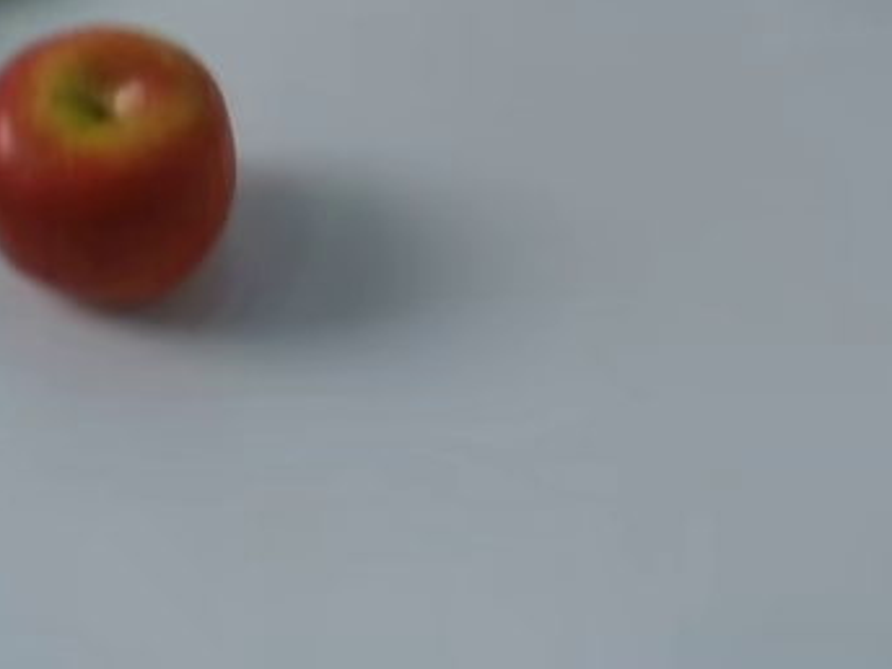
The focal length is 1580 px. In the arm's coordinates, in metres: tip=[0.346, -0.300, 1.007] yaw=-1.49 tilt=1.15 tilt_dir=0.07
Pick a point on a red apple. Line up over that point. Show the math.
Red apple: at (102, 162)
Spot straight below the gripper: below the picture
Offset right in the picture ~ -0.075 m
Offset up in the picture ~ 0.242 m
Picture right, in the arm's axes = (cos(yaw), sin(yaw)) = (cos(-1.49), sin(-1.49)) = (0.081, -0.997)
Picture up, in the arm's axes = (-sin(yaw), cos(yaw)) = (0.997, 0.081)
Move = offset right * picture right + offset up * picture up = -0.075 * (0.081, -0.997) + 0.242 * (0.997, 0.081) = (0.235, 0.094) m
New position = tip + move = (0.346, -0.300) + (0.235, 0.094) = (0.581, -0.206) m
Distance to move = sqrt(0.235**2 + 0.094**2) = 0.253 m
Lined up before the move (within 0.02 m)? 0.253 >= 0.02, so no
